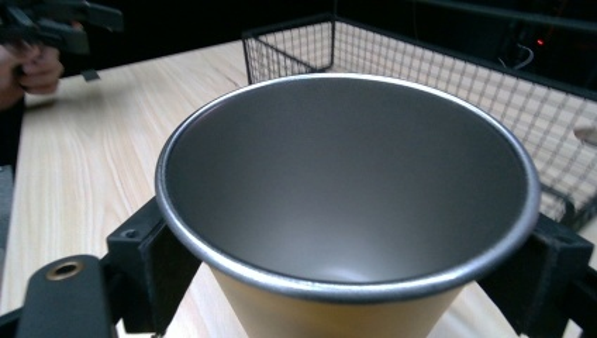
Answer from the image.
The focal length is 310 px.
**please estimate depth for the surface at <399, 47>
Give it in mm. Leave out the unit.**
561

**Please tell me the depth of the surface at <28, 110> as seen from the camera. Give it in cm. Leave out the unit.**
40.6

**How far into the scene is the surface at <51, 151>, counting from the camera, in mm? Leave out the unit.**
329

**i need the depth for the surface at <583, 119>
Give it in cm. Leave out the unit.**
34.5

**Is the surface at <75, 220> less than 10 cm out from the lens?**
no

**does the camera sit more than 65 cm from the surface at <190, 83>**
no

